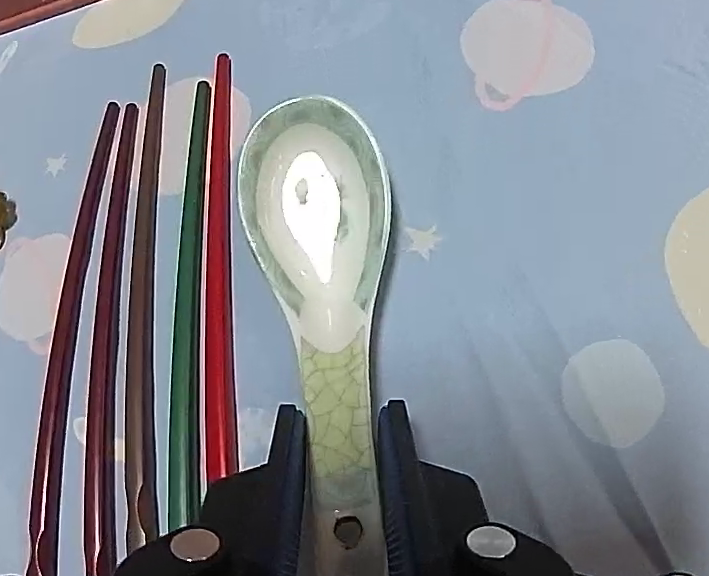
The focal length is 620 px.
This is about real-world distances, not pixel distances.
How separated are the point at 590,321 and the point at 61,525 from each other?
0.460 feet

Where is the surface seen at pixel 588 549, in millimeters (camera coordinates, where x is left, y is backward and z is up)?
(-49, -116, -55)

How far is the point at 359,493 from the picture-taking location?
0.418ft

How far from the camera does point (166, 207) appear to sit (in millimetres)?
175

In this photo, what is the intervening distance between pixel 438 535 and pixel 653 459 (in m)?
0.064

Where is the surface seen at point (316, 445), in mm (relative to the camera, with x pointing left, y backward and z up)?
(8, -132, -34)

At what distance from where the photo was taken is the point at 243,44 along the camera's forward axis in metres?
0.199

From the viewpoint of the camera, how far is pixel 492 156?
161mm

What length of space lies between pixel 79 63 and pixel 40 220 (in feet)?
0.243

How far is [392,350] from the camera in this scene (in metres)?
0.143

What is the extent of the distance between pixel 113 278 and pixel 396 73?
0.338ft

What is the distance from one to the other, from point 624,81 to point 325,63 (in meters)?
0.093

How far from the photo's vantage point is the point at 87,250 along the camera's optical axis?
173mm

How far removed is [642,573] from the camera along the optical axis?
0.111 metres

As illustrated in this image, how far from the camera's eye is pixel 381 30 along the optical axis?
190 millimetres

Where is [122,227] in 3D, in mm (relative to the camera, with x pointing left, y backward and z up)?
(69, -175, 18)

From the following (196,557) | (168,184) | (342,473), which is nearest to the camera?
(196,557)

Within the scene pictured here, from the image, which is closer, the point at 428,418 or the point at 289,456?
the point at 289,456

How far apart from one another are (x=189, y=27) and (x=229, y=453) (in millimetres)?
156

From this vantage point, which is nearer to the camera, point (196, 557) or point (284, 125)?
point (196, 557)

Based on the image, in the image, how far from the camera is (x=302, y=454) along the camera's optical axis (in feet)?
0.380

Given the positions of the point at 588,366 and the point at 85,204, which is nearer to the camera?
the point at 588,366

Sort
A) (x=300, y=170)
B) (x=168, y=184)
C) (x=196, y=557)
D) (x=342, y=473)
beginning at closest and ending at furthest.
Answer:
(x=196, y=557)
(x=342, y=473)
(x=300, y=170)
(x=168, y=184)
